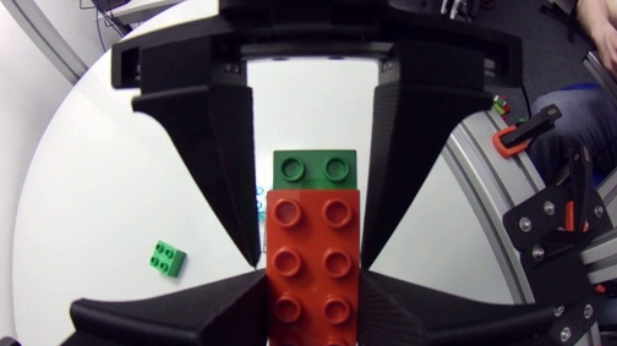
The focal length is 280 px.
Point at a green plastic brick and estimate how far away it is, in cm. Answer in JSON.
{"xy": [307, 169], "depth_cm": 10.1}
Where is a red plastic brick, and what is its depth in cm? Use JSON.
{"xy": [311, 214], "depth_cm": 8.9}
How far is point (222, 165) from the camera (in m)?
0.087
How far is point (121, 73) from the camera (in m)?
0.084
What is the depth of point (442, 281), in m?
0.235
